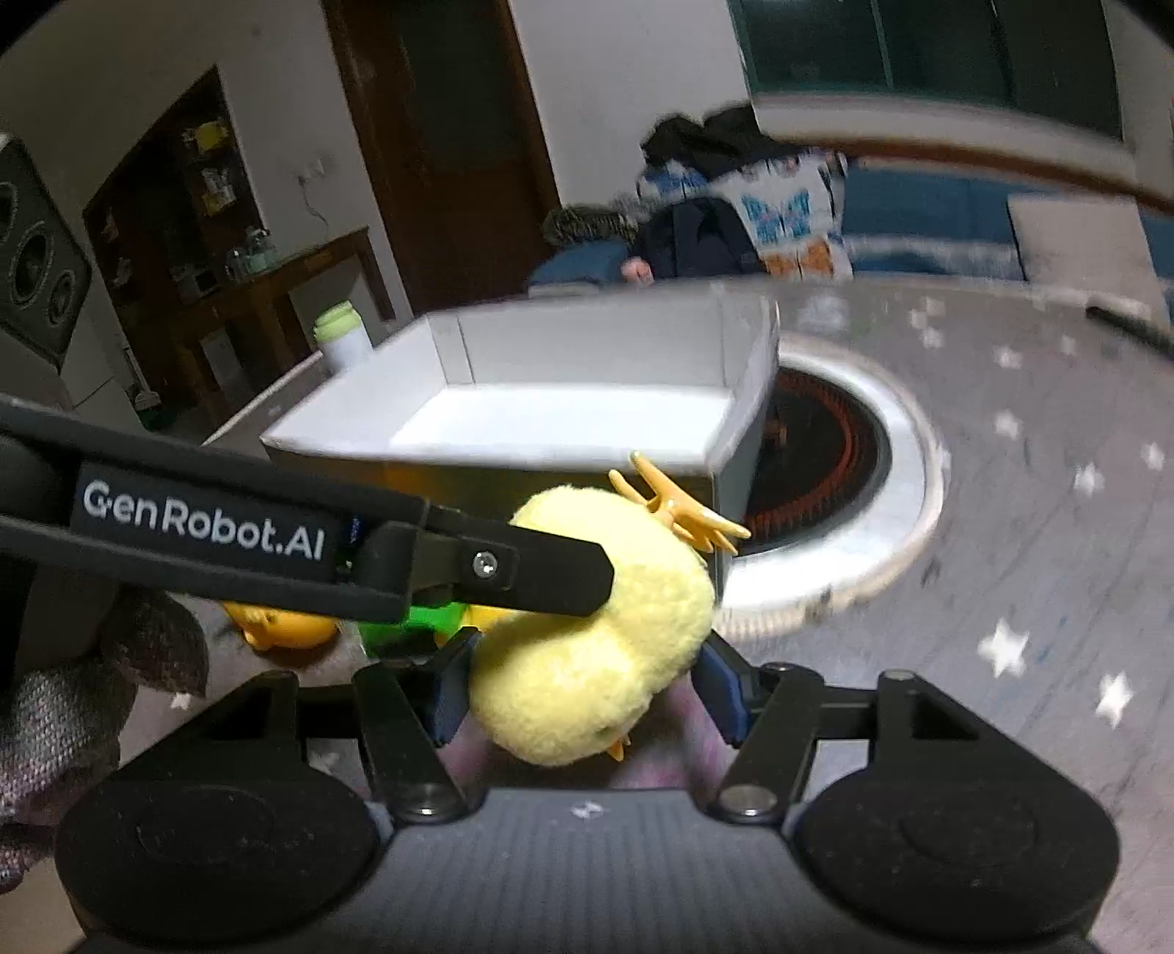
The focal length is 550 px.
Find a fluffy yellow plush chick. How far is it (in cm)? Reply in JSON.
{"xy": [588, 646], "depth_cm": 12.4}
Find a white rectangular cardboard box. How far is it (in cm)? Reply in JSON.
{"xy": [514, 459], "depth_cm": 21.3}
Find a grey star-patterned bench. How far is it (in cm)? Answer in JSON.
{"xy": [1028, 588], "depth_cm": 18.4}
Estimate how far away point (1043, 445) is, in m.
0.25
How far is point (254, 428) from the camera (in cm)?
55.7
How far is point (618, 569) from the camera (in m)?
0.13
